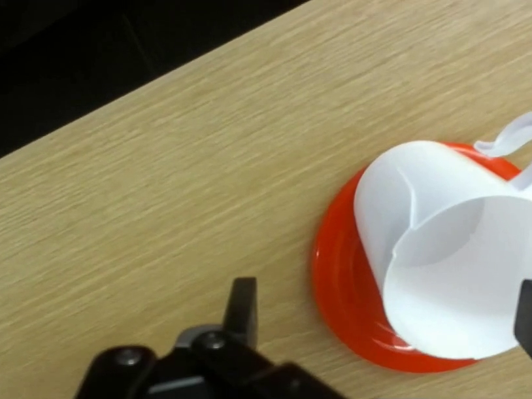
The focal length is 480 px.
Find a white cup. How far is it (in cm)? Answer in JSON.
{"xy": [461, 234], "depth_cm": 26.6}
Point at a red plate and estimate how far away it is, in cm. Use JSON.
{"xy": [348, 299], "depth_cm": 28.5}
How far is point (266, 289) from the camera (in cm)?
29.2
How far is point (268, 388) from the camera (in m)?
0.091
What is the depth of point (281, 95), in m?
0.261
